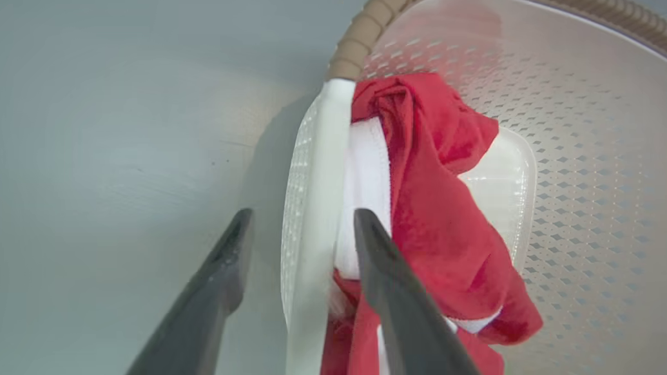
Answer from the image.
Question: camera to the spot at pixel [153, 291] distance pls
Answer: about 20.6cm

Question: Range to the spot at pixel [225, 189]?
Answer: about 23.4cm

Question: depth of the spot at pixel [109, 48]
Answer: about 20.2cm

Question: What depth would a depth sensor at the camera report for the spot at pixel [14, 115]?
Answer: about 18.1cm

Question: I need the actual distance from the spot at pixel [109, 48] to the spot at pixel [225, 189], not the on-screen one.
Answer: about 12.3cm

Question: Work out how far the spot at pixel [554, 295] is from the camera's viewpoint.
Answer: about 28.5cm

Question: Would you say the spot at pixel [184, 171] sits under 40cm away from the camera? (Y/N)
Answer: Y

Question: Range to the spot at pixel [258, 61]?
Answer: about 24.0cm

